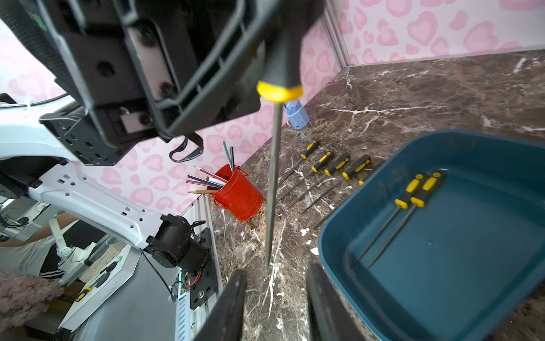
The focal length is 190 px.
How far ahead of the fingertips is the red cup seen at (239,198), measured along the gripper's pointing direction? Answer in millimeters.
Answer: That'd be 324 mm.
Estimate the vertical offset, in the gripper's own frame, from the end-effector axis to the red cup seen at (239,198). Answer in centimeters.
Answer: Move 17.3 cm down.
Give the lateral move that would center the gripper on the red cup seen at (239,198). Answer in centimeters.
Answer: Roughly 8.3 cm to the left.
